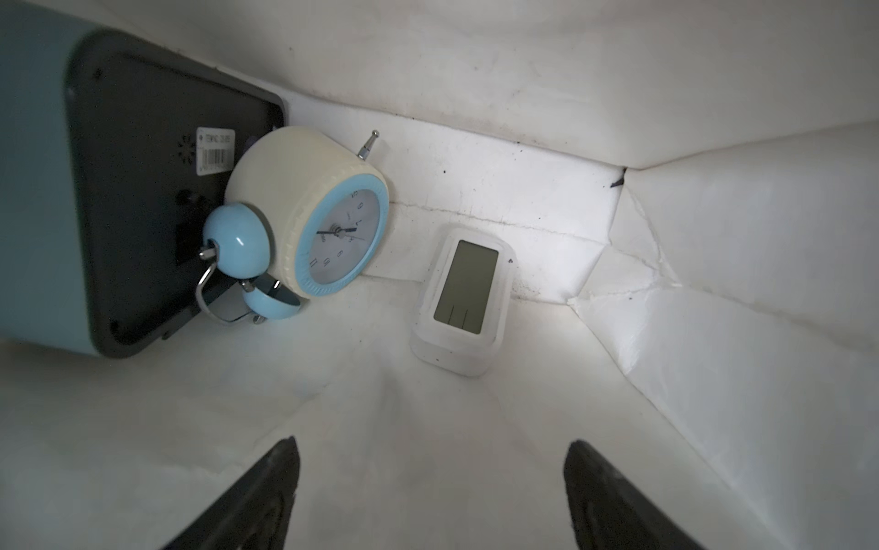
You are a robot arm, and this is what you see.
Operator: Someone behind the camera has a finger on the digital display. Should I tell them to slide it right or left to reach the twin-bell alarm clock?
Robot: Left.
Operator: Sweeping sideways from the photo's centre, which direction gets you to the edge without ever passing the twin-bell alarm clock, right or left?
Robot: Right.
